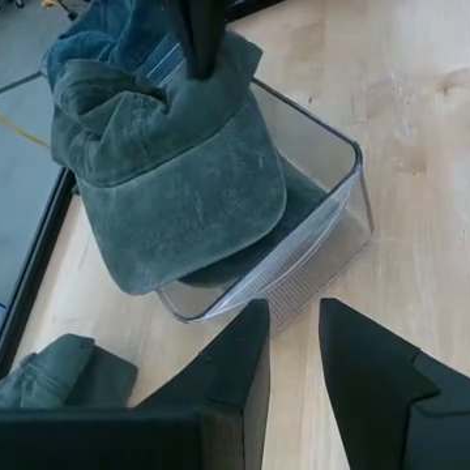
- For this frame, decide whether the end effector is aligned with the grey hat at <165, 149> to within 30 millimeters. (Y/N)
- N.
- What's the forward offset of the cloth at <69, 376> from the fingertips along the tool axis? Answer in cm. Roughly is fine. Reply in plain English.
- Only counting the approach direction, the cloth at <69, 376> is forward of the fingertip plane by 18 centimeters.
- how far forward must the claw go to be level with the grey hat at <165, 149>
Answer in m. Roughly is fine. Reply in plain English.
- Ignoring sideways offset, the grey hat at <165, 149> is ahead of the fingertips along the gripper's axis by 0.13 meters.
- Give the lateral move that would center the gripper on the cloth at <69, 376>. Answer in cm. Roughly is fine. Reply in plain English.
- The TCP must translate sideways to align with the cloth at <69, 376>, by 16 centimeters to the left.
